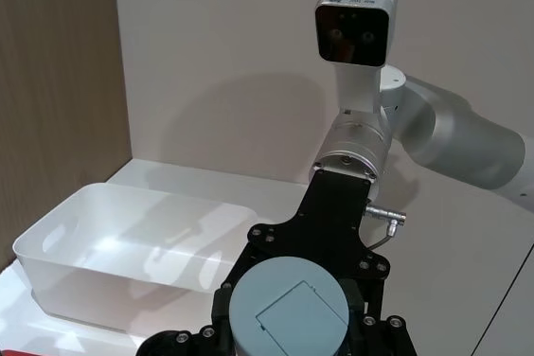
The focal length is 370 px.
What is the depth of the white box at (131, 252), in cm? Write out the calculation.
Real size ≈ 22.6 cm
Endpoints: (118, 328), (142, 190)
Apparent size = sqrt((142 - 118)^2 + (328 - 190)^2) = 140 px
Distance from the camera = focal length * real size / apparent size = 370 * 22.6 / 140 = 59.7 cm
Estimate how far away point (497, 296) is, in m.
1.020
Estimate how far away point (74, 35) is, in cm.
68.5
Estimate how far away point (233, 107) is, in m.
0.869
